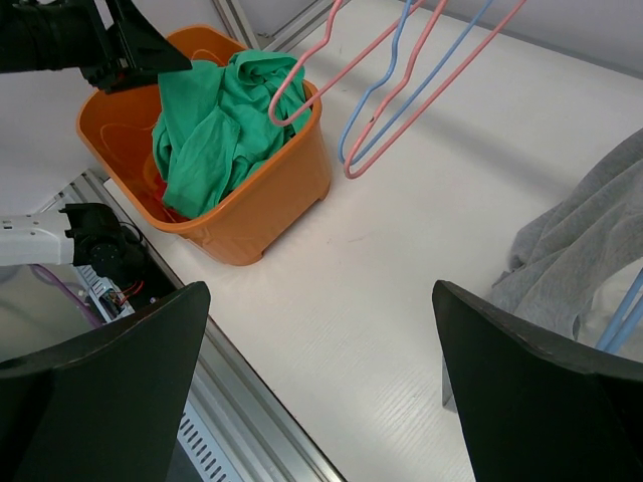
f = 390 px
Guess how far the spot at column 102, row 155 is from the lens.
59.4 cm
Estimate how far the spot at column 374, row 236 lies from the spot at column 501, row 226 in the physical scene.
17.6 cm
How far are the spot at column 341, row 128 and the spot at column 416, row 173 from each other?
17.0 cm
